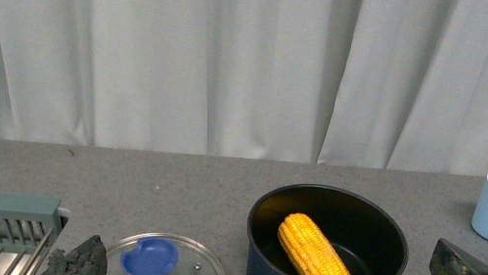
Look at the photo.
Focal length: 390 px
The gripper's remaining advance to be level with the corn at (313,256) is 0.245 meters.
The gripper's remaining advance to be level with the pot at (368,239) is 0.290 meters.
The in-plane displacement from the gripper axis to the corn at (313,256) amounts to 0.081 meters to the right and 0.217 meters down.
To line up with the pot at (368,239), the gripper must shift right.
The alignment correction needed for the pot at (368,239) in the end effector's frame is 0.157 meters to the right and 0.230 meters down.
